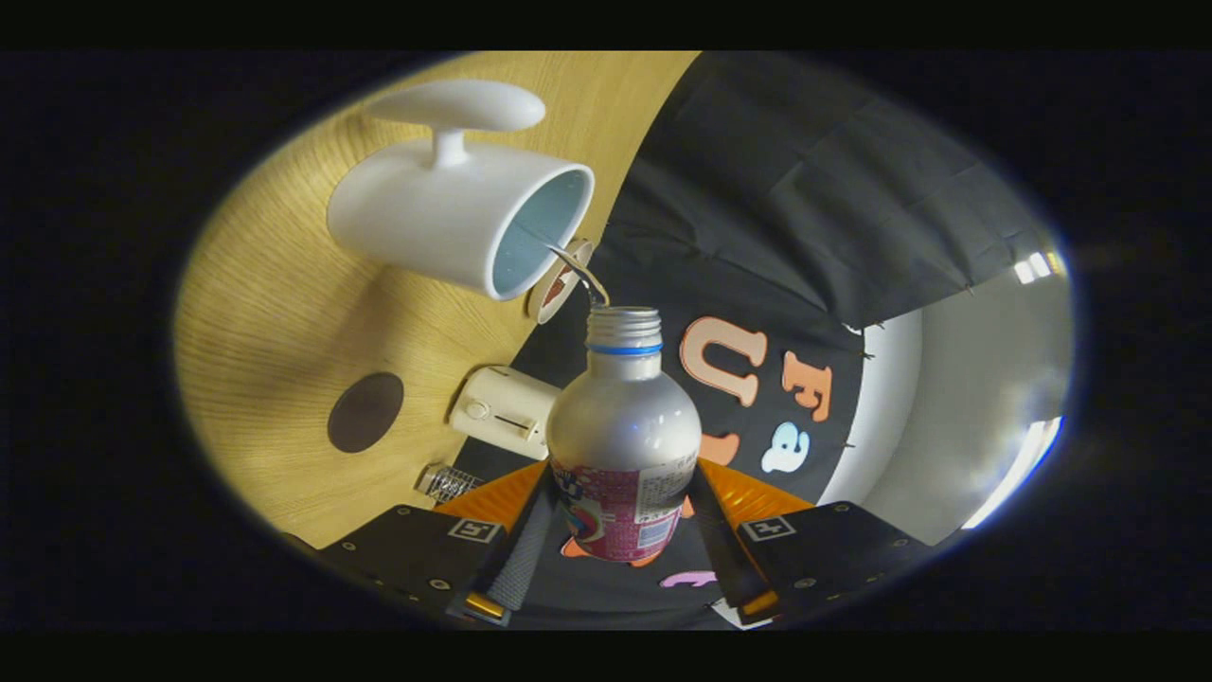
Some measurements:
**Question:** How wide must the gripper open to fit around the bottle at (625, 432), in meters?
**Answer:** Approx. 0.058 meters.

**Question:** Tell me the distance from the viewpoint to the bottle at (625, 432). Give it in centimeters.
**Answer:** Approx. 10.1 centimeters.

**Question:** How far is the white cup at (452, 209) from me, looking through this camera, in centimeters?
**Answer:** Approx. 7.2 centimeters.

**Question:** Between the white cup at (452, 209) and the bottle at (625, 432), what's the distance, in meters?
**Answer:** Approx. 0.097 meters.

